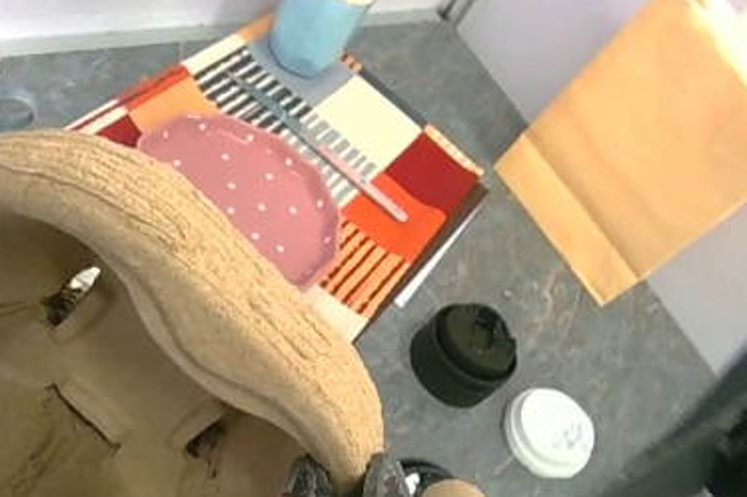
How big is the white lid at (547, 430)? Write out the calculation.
Real size ≈ 8.9 cm
Opposite edges: (515, 399), (583, 466)
Size in pixels = √((583 - 515)² + (466 - 399)²) = 95 px
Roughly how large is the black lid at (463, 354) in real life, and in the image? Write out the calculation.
Real size ≈ 9.3 cm
Opposite edges: (428, 390), (500, 318)
Size in pixels = √((500 - 428)² + (390 - 318)²) = 102 px
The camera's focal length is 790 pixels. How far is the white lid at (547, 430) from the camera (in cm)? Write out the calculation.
Distance from the camera = focal length × real size / size in pixels = 790 × 8.9 / 95 = 74.0 cm
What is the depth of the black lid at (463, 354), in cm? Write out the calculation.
Distance from the camera = focal length × real size / size in pixels = 790 × 9.3 / 102 = 72.0 cm
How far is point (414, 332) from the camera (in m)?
0.74
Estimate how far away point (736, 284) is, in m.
0.93
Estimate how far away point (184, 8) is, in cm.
79.7
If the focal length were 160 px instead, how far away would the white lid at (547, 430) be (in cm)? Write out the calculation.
Distance from the camera = focal length × real size / size in pixels = 160 × 8.9 / 95 = 15.0 cm
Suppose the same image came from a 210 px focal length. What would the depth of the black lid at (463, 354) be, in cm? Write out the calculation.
Distance from the camera = focal length × real size / size in pixels = 210 × 9.3 / 102 = 19.1 cm
